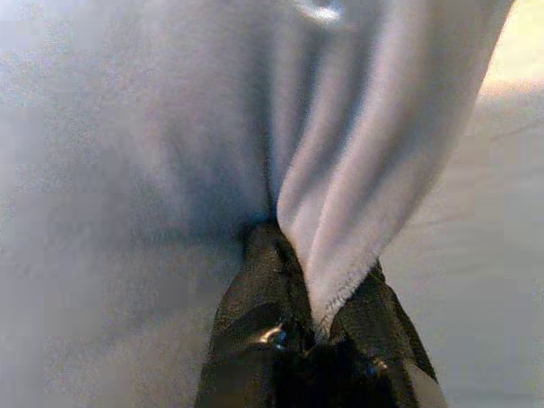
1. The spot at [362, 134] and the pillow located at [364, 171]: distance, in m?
0.007 metres
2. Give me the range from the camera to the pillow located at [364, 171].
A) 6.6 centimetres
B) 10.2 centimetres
A)
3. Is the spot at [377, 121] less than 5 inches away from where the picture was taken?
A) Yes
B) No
A)
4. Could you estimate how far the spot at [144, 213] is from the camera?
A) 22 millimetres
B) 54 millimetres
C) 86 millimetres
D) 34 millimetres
C)
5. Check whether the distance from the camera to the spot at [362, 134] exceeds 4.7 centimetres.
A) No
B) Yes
B)
